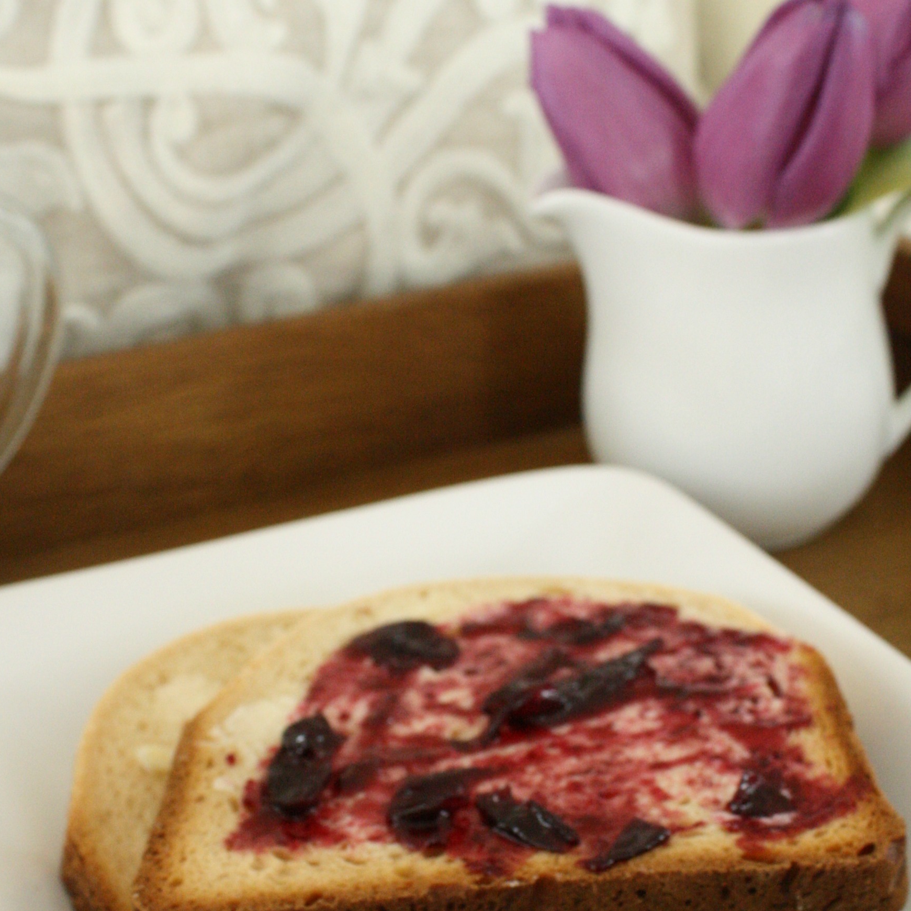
more distant of the dark berry piece @ x=566, y=692 / the purple tulip @ x=615, y=113:
The purple tulip.
farthest of the glass mug handle @ x=24, y=358 and the toast with jam @ x=510, y=787:
The glass mug handle.
further back: the spot at x=371, y=139 or the spot at x=614, y=822:
The spot at x=371, y=139.
